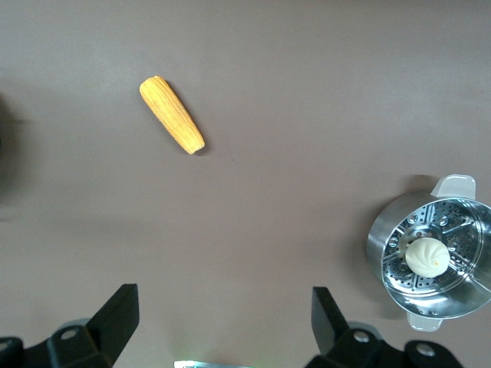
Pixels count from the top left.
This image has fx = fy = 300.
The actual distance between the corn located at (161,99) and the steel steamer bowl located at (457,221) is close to 61.7 cm.
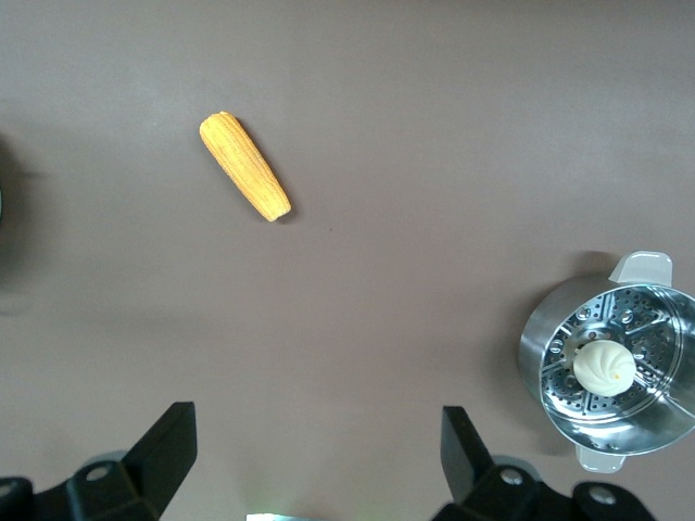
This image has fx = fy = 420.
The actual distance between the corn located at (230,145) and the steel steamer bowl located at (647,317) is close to 61.7 cm.
